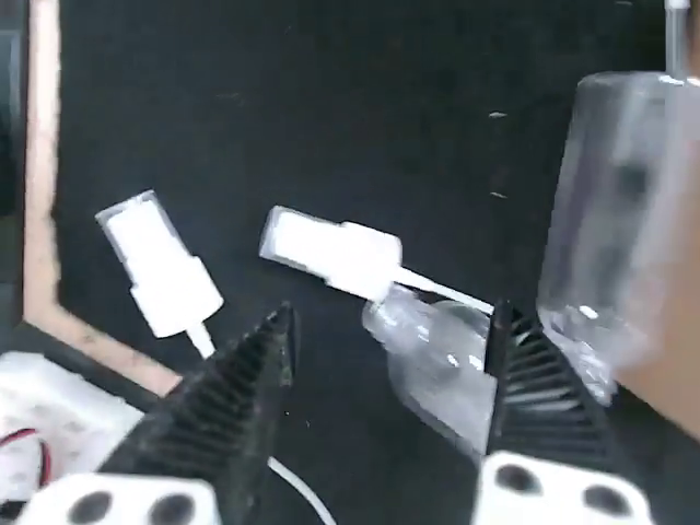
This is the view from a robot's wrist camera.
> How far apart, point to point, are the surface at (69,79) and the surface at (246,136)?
about 5 cm
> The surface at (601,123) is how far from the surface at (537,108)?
about 2 cm
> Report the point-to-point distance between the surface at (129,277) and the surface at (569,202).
about 16 cm
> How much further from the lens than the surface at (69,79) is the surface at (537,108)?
about 3 cm
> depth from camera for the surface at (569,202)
about 19 cm
